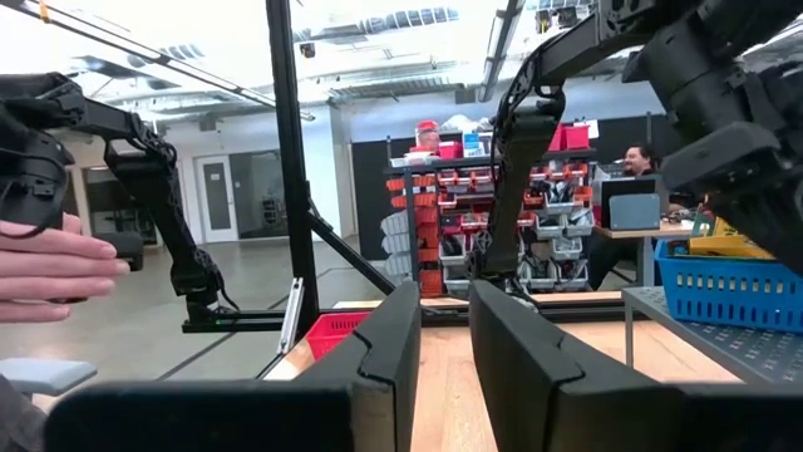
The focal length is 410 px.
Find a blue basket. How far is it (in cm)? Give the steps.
Pixel: (734, 293)
Endpoints: (725, 324), (733, 260)
Size in the image = sqrt((733 - 725)^2 + (324 - 260)^2) = 64 px
Physical size ≈ 5.4 cm
Depth = focal length * physical size / size in the image = 410 * 5.4 / 64 = 34.6 cm
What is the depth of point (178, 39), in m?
3.720
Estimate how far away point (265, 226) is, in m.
4.882
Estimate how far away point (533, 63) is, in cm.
51.0
